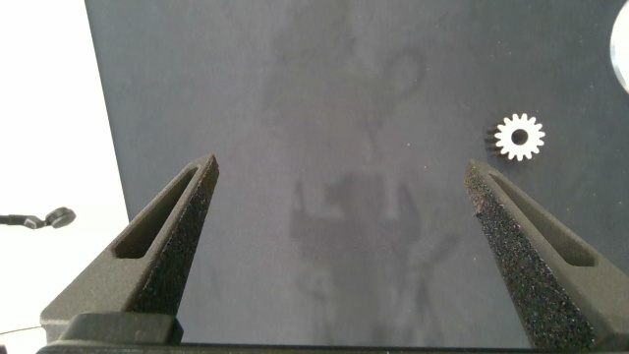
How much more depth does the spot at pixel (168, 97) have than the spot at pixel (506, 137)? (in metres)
0.063
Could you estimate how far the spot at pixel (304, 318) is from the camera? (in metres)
0.345
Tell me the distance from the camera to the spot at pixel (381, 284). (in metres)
0.334
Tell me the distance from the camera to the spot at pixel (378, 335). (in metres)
0.336
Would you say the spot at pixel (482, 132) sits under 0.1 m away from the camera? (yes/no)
no
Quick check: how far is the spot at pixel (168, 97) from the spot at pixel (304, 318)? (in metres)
0.284
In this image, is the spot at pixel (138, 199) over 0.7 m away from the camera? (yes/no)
no
